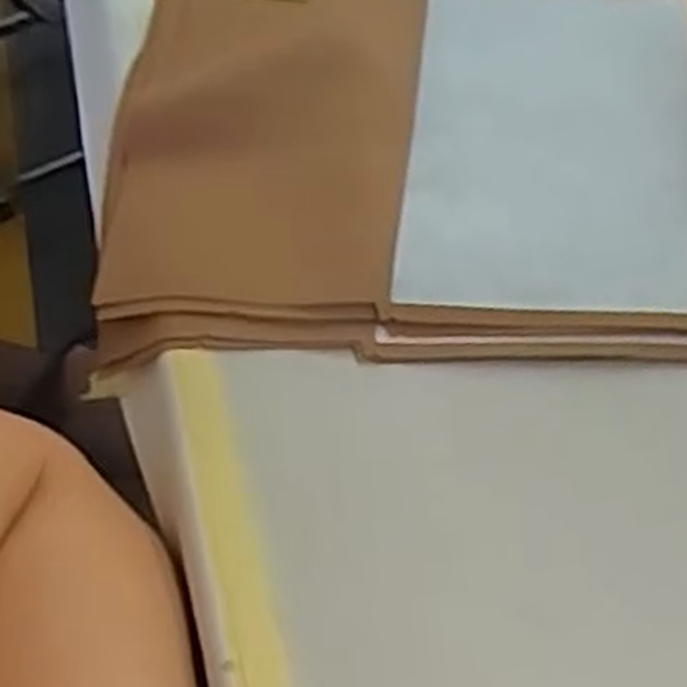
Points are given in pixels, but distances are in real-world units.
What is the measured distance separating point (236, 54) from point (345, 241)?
8.9 centimetres

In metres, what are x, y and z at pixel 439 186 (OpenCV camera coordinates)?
(0.035, -0.058, 0.412)

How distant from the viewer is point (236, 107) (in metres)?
0.440

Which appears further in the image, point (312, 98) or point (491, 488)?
point (312, 98)

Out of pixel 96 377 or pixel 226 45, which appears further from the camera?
pixel 226 45

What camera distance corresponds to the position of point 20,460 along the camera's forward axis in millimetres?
355

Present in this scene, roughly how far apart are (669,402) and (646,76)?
0.143 metres

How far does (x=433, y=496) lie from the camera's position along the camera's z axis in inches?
14.62

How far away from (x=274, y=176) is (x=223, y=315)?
0.075 metres

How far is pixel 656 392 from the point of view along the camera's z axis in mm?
360

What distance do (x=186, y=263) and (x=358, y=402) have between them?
111mm

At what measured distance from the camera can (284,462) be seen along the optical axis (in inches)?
15.03

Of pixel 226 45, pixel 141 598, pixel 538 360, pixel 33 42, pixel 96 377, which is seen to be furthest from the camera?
pixel 33 42

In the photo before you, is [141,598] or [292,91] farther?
[292,91]

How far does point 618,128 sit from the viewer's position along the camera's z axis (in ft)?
1.368

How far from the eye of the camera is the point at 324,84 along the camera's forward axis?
434 mm

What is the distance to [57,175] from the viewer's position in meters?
1.463

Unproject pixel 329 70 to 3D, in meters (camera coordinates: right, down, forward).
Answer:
(-0.005, -0.105, 0.434)

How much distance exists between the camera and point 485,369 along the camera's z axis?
373 mm

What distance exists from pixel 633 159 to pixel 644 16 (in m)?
0.087

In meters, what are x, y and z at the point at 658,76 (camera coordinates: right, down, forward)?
(0.122, -0.104, 0.430)

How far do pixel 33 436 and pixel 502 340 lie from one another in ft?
0.502

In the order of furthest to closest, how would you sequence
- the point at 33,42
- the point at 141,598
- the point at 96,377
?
the point at 33,42 > the point at 96,377 > the point at 141,598
